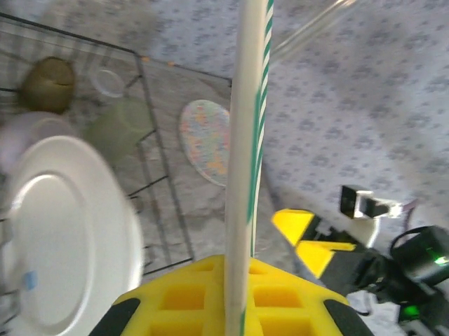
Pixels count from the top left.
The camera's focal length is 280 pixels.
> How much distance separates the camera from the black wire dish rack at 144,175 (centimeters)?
56.2cm.
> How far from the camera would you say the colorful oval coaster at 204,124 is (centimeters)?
74.1cm.
